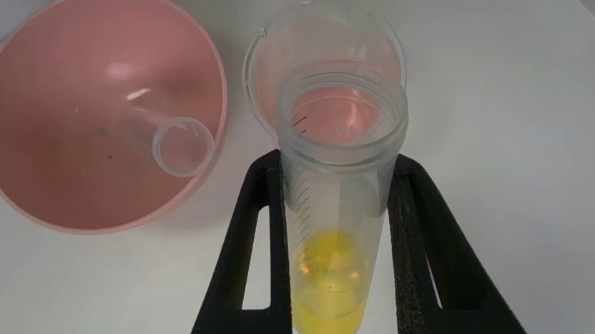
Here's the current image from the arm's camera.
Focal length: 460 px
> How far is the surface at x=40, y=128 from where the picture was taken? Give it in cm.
It's roughly 30.4cm from the lens.
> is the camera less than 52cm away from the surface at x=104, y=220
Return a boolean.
true
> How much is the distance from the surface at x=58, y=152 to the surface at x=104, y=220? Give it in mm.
75mm
